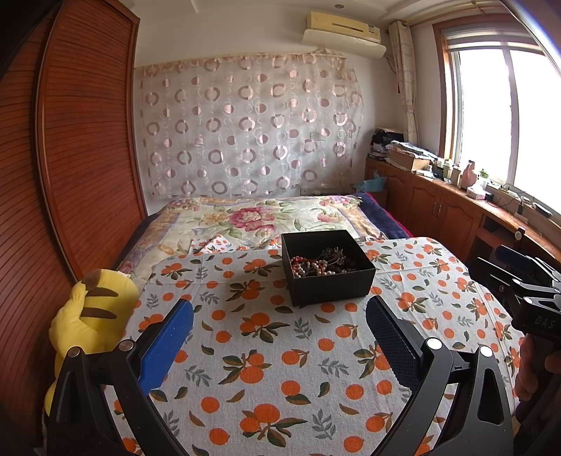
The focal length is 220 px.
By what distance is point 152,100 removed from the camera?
1539 millimetres

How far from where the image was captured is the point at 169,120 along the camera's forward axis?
168.9 cm

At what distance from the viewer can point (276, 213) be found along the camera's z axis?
129.0 centimetres

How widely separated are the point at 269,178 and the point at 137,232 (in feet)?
4.786

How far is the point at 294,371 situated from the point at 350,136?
230.6 centimetres

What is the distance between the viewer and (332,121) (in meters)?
1.933

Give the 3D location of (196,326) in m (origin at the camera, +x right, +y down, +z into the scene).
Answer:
(-0.121, 0.127, 0.277)

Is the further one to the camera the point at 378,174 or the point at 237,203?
the point at 378,174

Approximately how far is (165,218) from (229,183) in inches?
42.10

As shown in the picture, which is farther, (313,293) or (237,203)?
(237,203)

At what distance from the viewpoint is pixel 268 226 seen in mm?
1146

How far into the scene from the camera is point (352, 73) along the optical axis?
5.534 ft

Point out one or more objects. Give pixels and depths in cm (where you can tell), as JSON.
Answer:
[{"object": "black open box", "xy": [328, 270]}, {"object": "wooden wardrobe", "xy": [70, 158]}, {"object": "floral bedspread", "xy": [259, 218], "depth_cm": 123.6}, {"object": "orange-print cloth", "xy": [267, 351], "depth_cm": 24.8}, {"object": "cluttered wooden cabinet", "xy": [456, 196], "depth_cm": 108.9}, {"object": "yellow striped plush toy", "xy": [91, 316]}]

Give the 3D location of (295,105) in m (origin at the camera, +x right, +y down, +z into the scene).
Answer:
(0.143, -1.307, 1.826)

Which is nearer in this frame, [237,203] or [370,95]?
[237,203]

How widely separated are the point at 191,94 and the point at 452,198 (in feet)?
7.820

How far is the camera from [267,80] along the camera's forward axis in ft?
5.474

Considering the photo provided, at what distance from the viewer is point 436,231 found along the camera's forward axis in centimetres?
132.3
